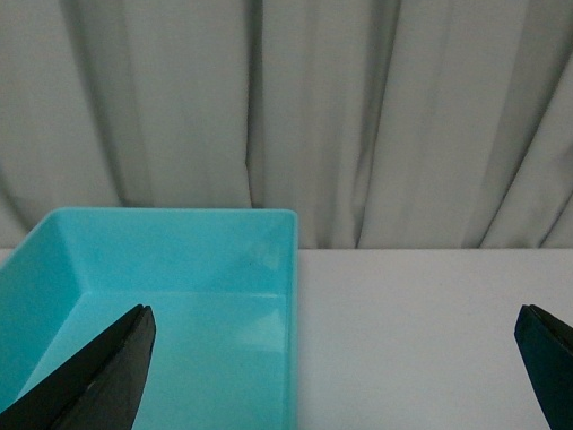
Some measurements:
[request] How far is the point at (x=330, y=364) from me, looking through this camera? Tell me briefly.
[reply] Maybe 40.3 cm.
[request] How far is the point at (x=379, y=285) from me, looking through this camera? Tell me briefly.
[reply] Maybe 49.6 cm.
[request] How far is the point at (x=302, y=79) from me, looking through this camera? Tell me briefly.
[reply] Maybe 41.7 cm.
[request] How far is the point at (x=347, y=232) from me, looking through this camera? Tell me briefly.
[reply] Maybe 54.1 cm.
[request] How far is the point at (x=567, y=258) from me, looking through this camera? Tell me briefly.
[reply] Maybe 54.0 cm.
